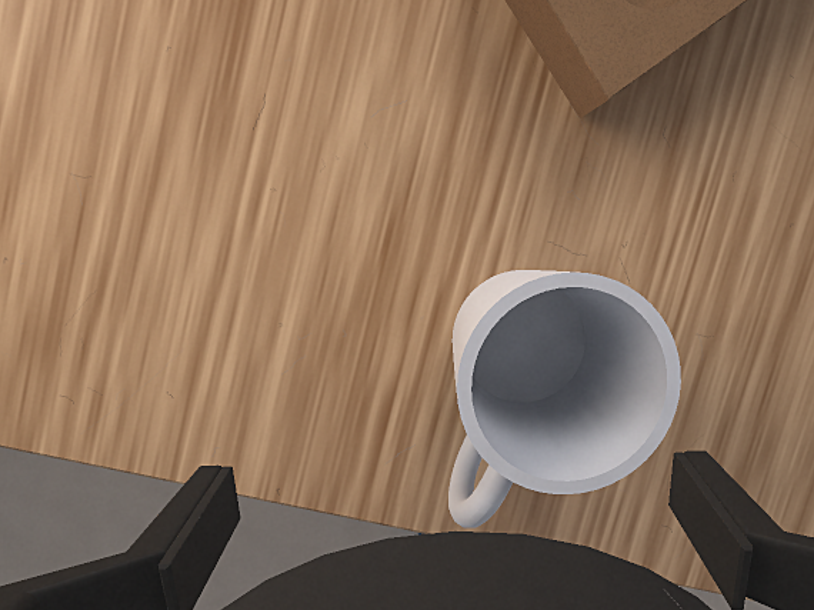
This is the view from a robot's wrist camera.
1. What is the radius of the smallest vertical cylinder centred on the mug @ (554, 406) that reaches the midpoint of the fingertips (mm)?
42 mm
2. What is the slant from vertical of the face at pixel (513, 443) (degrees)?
3°
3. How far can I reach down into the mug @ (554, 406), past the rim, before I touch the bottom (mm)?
71 mm
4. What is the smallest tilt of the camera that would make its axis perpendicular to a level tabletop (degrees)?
7°
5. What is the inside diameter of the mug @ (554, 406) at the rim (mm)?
62 mm
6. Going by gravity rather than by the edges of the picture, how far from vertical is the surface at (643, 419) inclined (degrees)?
3°
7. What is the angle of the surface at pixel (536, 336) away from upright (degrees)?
90°
